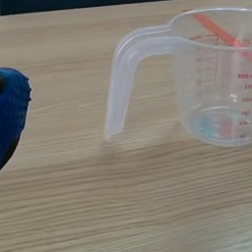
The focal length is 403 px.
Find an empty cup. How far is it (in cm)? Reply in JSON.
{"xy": [232, 75], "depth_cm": 26.4}
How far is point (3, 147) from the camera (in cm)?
10.3
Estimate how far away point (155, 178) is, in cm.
27.0
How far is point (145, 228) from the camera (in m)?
0.231
